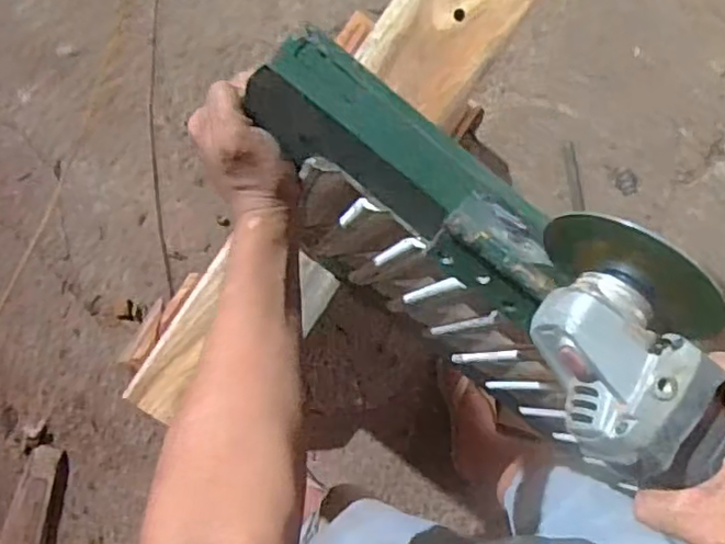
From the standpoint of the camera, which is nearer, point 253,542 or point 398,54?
point 253,542

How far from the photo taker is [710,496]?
1.071 ft

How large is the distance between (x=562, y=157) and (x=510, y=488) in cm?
75.2

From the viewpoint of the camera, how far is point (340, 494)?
34.63 inches

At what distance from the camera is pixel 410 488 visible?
1310mm

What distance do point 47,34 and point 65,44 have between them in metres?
0.090

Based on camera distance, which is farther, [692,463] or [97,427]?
[97,427]

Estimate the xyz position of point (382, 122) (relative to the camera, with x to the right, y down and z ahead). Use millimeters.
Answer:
(11, -83, 401)

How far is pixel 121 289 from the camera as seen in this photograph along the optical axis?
4.109ft

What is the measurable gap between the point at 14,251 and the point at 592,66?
3.767 feet

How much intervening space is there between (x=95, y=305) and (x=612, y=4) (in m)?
1.145

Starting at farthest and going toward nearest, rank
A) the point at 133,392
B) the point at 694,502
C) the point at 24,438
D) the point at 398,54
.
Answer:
the point at 24,438 > the point at 398,54 > the point at 133,392 > the point at 694,502

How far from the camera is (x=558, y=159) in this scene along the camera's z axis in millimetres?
1397

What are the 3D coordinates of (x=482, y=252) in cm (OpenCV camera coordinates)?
(6.7, -0.9, 39.1)

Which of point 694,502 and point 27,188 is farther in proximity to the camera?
point 27,188

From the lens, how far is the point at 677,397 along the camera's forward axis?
32.7 centimetres

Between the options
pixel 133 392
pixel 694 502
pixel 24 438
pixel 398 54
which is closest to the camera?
pixel 694 502

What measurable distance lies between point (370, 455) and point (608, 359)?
102.6 centimetres

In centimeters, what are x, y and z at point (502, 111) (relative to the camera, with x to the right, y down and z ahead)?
(27.2, -30.6, 138.6)

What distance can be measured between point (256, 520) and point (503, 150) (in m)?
1.147

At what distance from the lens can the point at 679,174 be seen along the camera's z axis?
4.709ft

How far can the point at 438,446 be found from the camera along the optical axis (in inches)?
52.17

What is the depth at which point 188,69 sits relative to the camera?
1.212 meters
